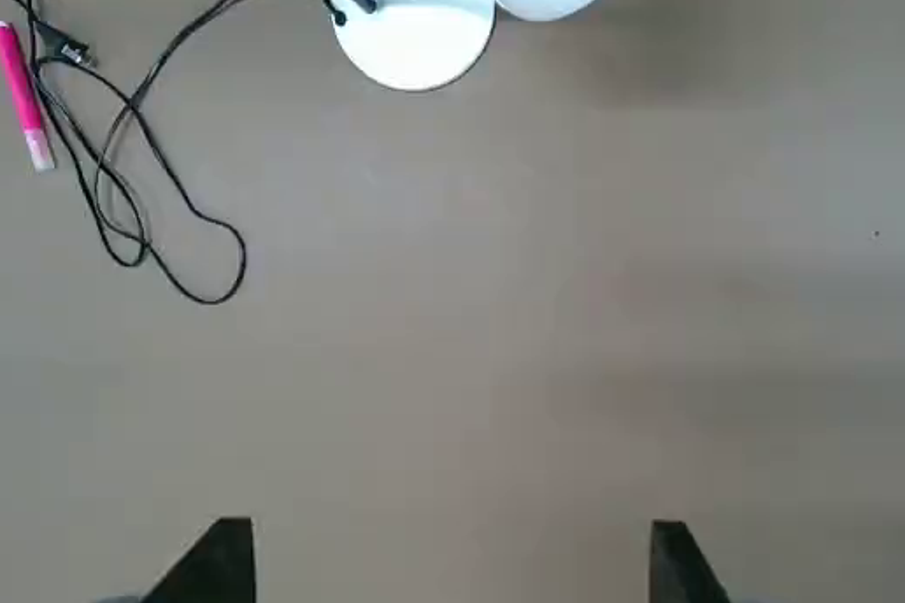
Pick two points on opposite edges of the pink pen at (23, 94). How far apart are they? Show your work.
True span: about 13.1 cm
Edges: (0, 22), (47, 169)
Apparent span = sqrt((47 - 0)^2 + (169 - 22)^2) = 154 px
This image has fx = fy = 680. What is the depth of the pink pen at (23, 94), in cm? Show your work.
Distance = focal length * true span / apparent span = 680 * 13.1 / 154 = 57.8 cm
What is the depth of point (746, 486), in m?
0.61
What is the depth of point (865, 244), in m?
0.57
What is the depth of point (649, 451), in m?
0.61
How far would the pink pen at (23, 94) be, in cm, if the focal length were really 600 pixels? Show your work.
Distance = focal length * true span / apparent span = 600 * 13.1 / 154 = 51.0 cm
